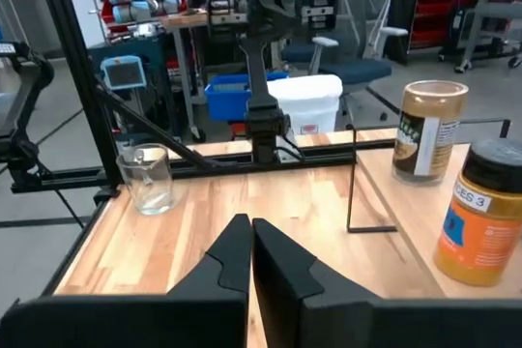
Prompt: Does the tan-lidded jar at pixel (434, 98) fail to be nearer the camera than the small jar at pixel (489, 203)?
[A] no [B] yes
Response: [B]

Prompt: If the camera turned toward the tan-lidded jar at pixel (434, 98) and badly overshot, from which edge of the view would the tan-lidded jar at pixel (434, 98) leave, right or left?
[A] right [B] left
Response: [B]

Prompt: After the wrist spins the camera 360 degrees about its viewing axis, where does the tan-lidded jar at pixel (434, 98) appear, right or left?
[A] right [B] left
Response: [A]

